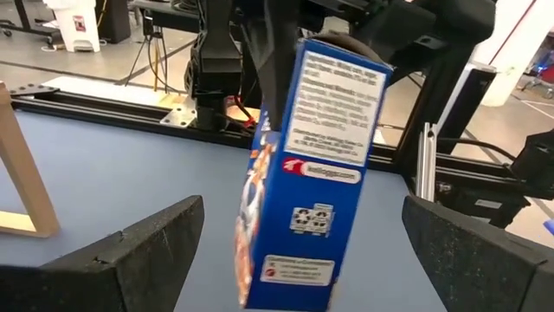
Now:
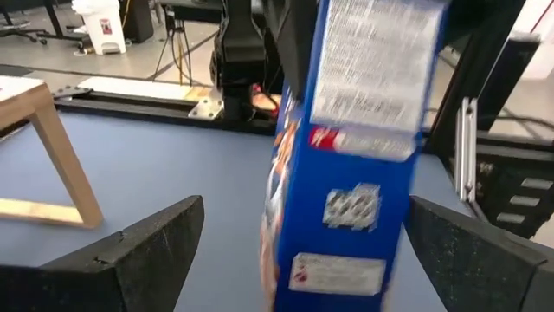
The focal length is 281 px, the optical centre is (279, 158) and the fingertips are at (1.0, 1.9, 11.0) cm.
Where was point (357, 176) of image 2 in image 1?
[318, 195]
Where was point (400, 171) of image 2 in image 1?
[351, 191]
